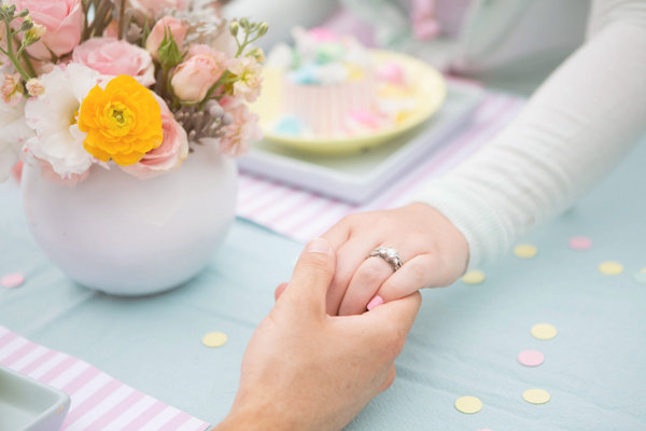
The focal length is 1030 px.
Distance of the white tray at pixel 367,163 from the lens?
39.1 in.
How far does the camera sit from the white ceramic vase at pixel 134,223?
29.9 in.
